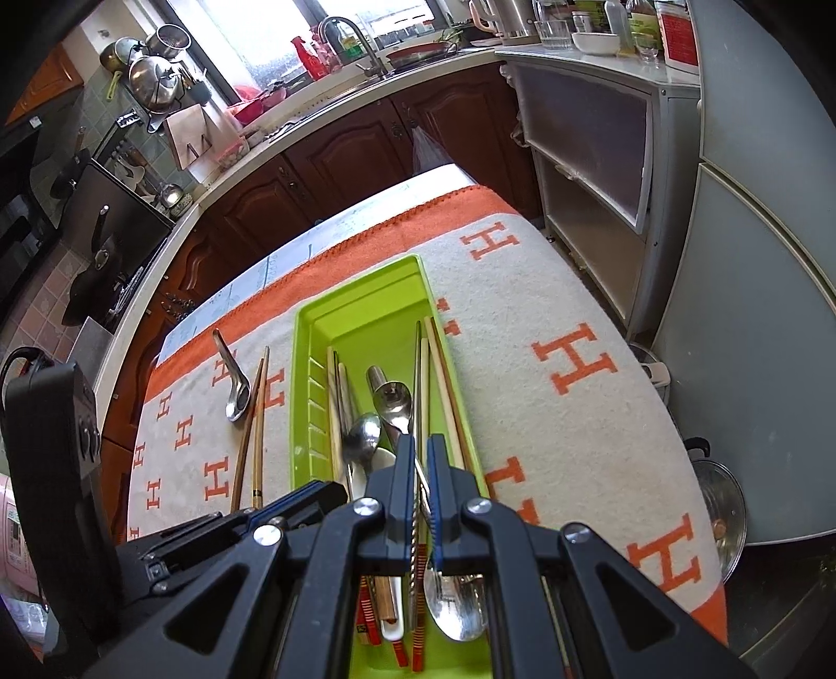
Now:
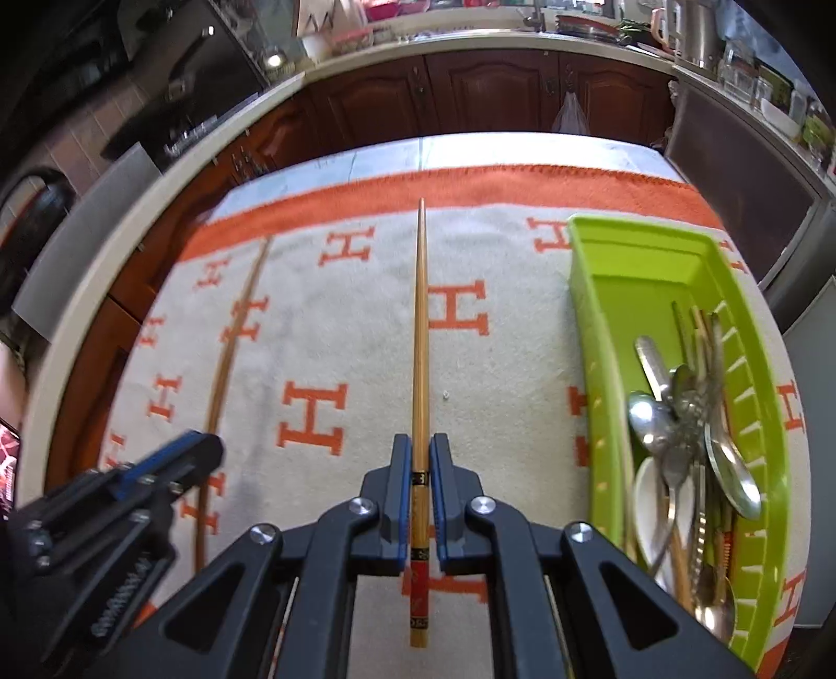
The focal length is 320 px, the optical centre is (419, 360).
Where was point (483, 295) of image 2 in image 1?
[282, 379]
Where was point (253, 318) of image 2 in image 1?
[187, 431]
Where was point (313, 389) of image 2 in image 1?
[215, 464]
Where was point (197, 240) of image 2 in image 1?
[152, 383]
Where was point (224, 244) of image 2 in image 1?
[167, 383]
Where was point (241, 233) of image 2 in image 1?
[174, 372]
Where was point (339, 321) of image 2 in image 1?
[222, 420]
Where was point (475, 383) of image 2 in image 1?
[278, 437]
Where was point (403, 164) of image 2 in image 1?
[256, 287]
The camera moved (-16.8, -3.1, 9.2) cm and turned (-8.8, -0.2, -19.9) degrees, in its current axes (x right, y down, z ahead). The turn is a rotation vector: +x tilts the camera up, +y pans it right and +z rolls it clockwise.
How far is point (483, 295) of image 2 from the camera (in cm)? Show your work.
In image 1: (282, 379)
Lens distortion: too large to triangulate
Depth: about 20.4 cm
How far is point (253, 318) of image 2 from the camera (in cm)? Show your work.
In image 1: (187, 431)
Lens distortion: too large to triangulate
Depth: about 24.1 cm
